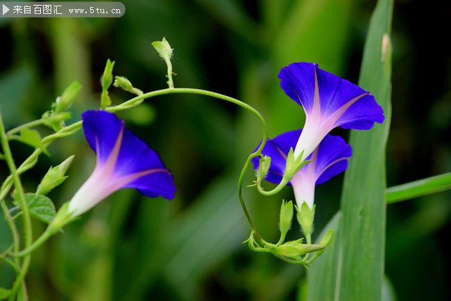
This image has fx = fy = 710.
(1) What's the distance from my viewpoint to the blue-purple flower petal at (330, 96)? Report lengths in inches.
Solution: About 13.3 in
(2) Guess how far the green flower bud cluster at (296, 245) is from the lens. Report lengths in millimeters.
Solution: About 314 mm
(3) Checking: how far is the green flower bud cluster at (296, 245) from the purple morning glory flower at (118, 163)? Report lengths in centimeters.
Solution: About 8.8 cm
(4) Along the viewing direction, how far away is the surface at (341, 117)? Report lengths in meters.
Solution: About 0.342 m
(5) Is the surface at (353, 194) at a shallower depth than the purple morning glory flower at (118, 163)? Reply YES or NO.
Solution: NO
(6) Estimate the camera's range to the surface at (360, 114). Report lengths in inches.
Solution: About 13.2 in
